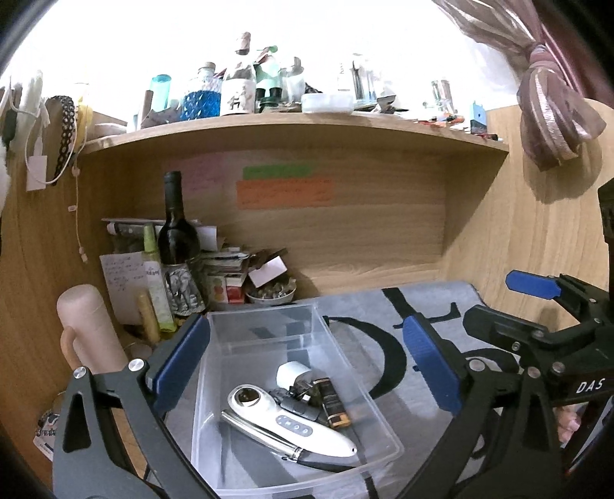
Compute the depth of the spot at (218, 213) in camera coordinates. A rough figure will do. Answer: 48 cm
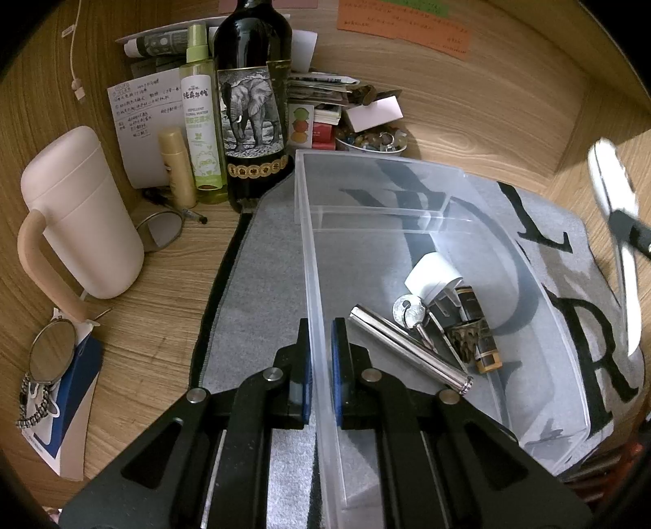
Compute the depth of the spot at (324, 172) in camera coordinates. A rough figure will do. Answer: 20 cm
